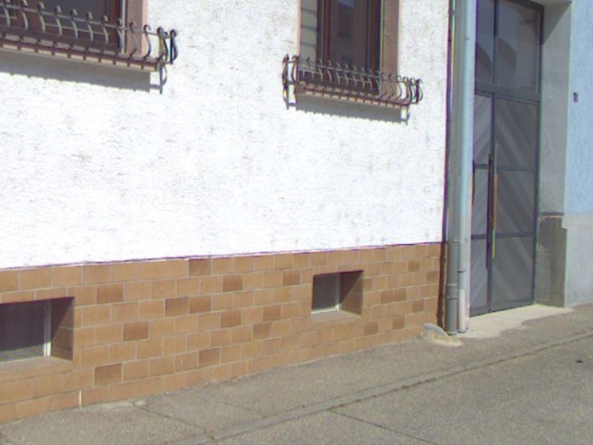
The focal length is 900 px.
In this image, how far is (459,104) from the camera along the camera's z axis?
902 centimetres

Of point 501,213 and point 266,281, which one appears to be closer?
point 266,281

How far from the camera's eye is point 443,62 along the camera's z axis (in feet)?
29.5

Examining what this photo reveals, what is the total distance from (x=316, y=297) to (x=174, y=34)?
2859 millimetres

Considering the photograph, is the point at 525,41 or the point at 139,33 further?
the point at 525,41

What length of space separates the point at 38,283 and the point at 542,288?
8.38 meters

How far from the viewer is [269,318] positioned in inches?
270

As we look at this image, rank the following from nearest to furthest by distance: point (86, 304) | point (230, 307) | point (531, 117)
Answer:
point (86, 304)
point (230, 307)
point (531, 117)

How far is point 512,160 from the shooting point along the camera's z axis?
11.4 meters

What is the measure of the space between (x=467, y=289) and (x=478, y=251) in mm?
1411

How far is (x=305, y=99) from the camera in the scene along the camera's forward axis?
712 centimetres

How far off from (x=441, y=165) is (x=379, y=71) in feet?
5.14

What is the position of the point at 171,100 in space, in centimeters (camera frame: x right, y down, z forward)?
(-81, -77, 585)

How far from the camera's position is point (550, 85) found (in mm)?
12094

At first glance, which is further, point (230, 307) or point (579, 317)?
point (579, 317)

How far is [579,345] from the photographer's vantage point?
926cm

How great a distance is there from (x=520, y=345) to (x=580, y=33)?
4.84 metres

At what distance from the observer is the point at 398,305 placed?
8.47 meters

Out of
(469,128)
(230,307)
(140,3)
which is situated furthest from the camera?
(469,128)

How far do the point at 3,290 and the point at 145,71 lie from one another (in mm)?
1693

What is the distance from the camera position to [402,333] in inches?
337

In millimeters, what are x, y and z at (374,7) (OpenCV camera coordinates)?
(649, -1834, 8328)

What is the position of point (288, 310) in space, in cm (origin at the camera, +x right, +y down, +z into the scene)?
(-9, 64, 706)
